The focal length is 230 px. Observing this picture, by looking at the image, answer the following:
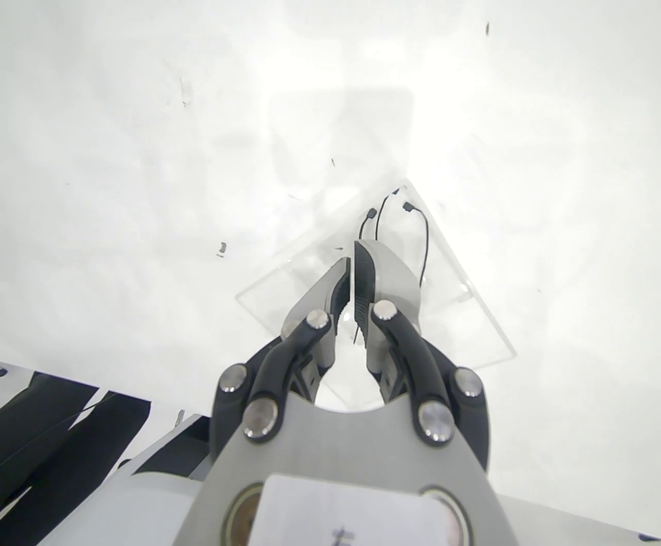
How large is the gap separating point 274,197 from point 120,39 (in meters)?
0.10

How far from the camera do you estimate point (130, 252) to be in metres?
0.16

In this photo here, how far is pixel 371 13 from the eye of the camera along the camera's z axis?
0.296 ft

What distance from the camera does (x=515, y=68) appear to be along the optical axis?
0.09 m

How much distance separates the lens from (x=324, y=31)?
0.310 ft

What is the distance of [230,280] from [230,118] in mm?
97

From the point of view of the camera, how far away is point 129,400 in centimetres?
75.7

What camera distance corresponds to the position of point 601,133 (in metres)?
0.10

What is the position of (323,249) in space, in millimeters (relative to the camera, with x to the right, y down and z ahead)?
(-16, -3, 137)

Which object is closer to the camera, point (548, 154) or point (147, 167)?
point (548, 154)

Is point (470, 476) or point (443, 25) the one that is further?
point (443, 25)

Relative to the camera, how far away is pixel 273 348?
78 mm

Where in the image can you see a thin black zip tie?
(373, 213)

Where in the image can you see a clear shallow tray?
[465, 320]

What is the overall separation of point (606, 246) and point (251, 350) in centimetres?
23.2

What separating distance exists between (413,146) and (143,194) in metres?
0.16

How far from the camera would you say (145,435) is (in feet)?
4.88

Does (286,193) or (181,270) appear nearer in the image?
(286,193)

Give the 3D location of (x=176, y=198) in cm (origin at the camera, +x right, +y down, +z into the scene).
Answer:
(-10.2, -3.3, 13.5)
